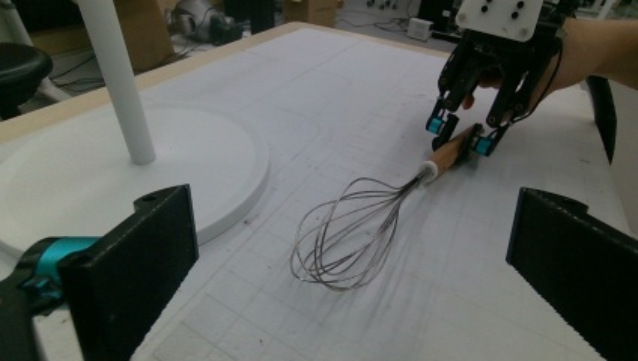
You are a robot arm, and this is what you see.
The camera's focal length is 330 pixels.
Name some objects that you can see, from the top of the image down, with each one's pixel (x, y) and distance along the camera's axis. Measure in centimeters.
1. white power adapter: [417, 29], 306.5 cm
2. cardboard box: [68, 39], 215.9 cm
3. cardboard box: [148, 41], 199.9 cm
4. black stool: [23, 66], 92.0 cm
5. white round stand: [78, 178], 24.9 cm

